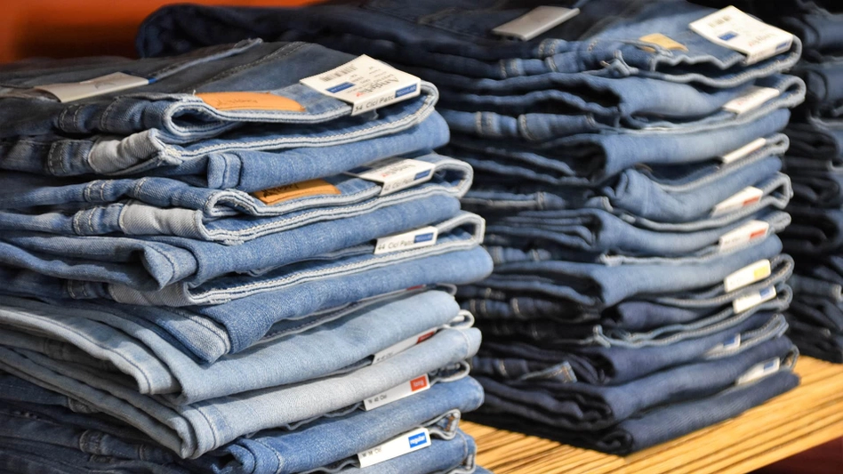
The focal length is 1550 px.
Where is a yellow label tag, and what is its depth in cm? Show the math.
Position in the image: (250, 101)
Edge pixels: (196, 96), (303, 108)
Span in the image = √((303 - 196)² + (108 - 96)²) = 108 px
True span ≈ 6.5 cm
Depth = focal length · true span / span in the image = 1550 · 6.5 / 108 = 93.3 cm
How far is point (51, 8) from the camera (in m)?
1.243
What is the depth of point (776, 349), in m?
1.261
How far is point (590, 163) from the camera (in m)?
1.105
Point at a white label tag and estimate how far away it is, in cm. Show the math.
Position in the image: (365, 84)
Edge pixels: (300, 81), (421, 86)
Span in the image = √((421 - 300)² + (86 - 81)²) = 121 px
True span ≈ 7.9 cm
Depth = focal length · true span / span in the image = 1550 · 7.9 / 121 = 101.2 cm
